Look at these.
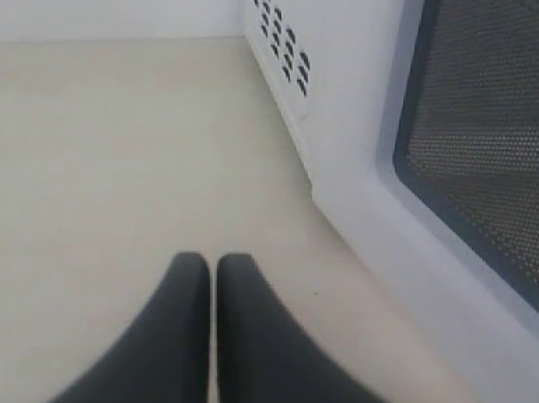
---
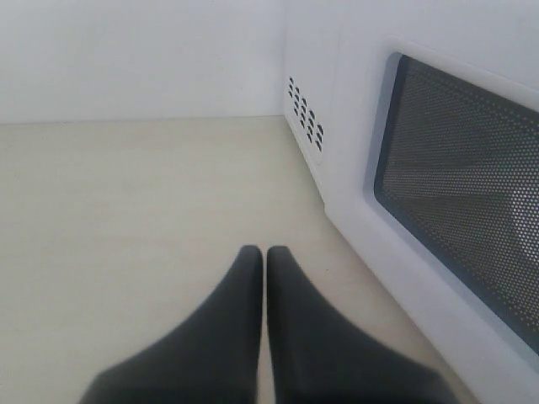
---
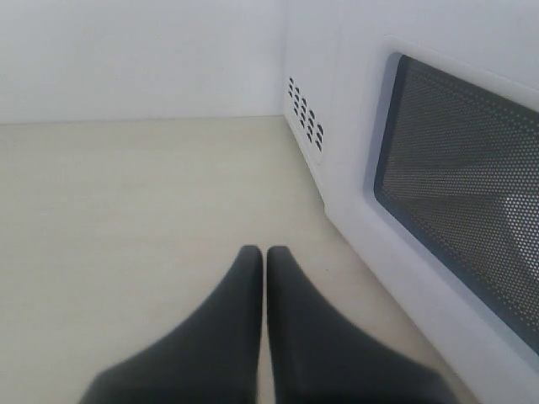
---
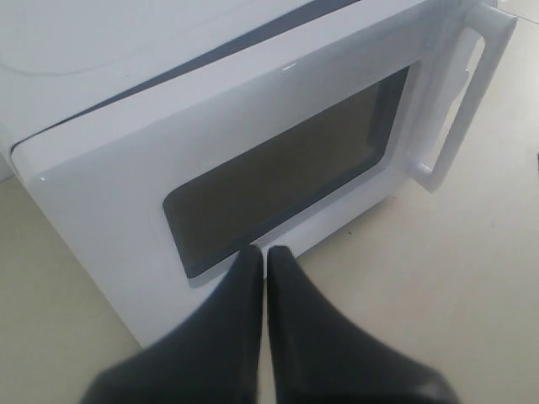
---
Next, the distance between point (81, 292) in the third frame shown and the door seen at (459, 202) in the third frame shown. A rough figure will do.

31 centimetres.

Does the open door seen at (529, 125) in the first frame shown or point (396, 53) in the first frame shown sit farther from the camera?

Point (396, 53) in the first frame shown.

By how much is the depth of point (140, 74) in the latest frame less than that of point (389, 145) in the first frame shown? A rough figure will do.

13 centimetres.

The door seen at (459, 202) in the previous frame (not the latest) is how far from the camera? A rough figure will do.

27 centimetres.

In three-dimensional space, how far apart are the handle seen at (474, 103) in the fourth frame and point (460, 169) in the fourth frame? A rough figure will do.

20 centimetres.

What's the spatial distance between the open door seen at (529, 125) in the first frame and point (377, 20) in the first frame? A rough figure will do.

11 centimetres.

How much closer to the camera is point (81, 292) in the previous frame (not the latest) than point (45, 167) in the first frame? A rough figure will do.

12 centimetres.

